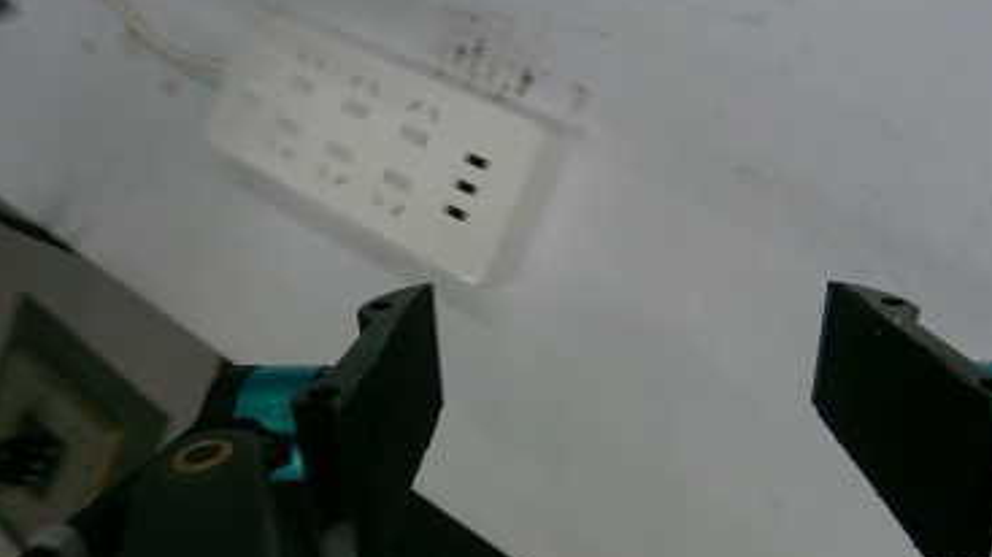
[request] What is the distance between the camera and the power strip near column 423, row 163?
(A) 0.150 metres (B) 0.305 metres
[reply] (B)
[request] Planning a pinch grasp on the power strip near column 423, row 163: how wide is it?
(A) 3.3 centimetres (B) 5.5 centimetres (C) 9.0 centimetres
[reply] (C)
